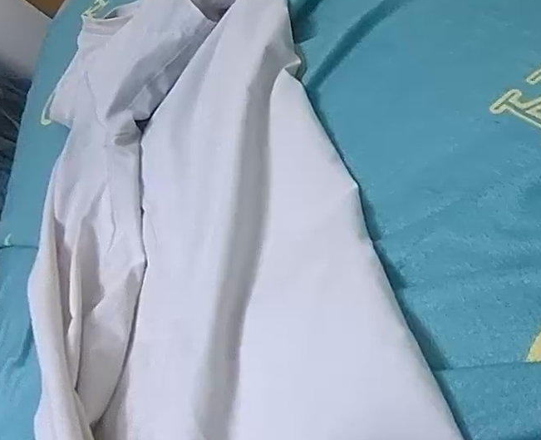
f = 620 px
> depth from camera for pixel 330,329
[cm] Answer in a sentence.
From where the picture was taken, pixel 330,329 is about 23.4 cm away.
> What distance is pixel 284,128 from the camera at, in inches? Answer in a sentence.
From the lens, pixel 284,128 is about 12.8 in away.
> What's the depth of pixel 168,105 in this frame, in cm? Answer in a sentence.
Looking through the camera, pixel 168,105 is about 40.2 cm away.
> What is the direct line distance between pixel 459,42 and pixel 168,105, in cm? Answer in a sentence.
The Euclidean distance from pixel 459,42 to pixel 168,105 measures 19.2 cm.
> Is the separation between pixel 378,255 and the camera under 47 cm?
yes
